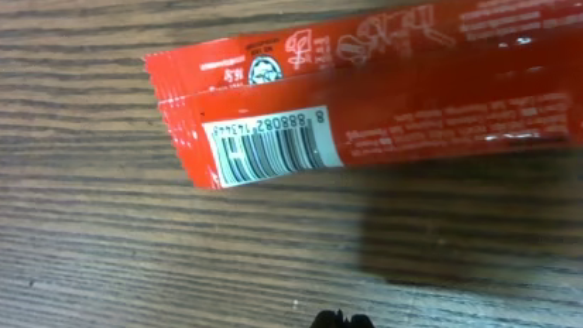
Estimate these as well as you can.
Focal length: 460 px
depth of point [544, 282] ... 9.0 cm
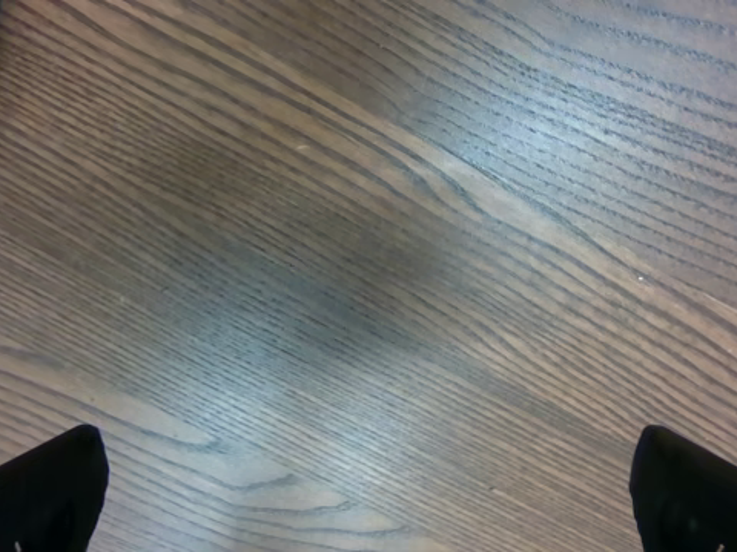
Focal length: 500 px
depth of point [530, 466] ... 23.3 cm
